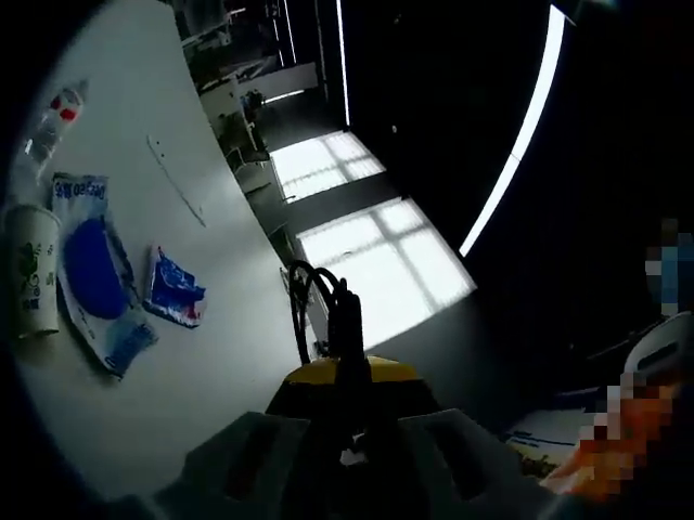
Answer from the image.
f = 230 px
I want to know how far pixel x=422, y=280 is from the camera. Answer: ~2.73 m
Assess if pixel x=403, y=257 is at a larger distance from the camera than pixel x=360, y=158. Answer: no
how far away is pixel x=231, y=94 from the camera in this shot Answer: ~2.07 m
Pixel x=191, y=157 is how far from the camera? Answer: ~0.49 m
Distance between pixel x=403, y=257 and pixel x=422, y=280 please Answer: ~0.39 m
